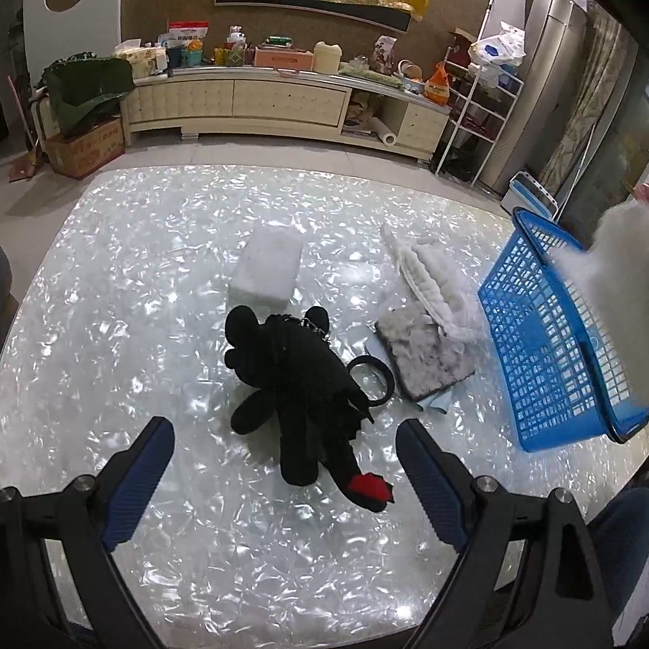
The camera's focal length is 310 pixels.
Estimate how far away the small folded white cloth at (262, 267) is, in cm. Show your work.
Physical span ≈ 6.2 cm
Edge pixels: (238, 259), (296, 279)
Span in the image = √((296 - 238)² + (279 - 259)²) = 61 px
Distance = focal length · physical span / span in the image = 310 · 6.2 / 61 = 31.5 cm
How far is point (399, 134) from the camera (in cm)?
134.7
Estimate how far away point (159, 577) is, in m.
0.16
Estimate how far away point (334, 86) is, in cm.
111.1
